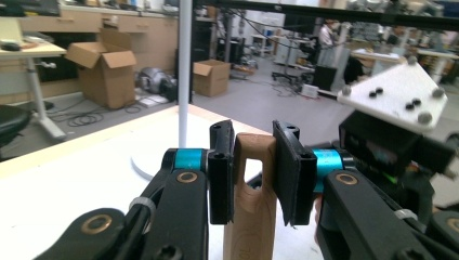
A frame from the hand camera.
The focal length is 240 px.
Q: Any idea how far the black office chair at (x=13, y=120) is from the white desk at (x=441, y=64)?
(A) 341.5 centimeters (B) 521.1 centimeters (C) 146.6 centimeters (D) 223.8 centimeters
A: B
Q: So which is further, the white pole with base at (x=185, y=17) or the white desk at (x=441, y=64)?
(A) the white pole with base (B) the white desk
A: B
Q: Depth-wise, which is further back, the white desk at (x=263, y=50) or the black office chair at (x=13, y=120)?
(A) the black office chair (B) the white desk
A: B
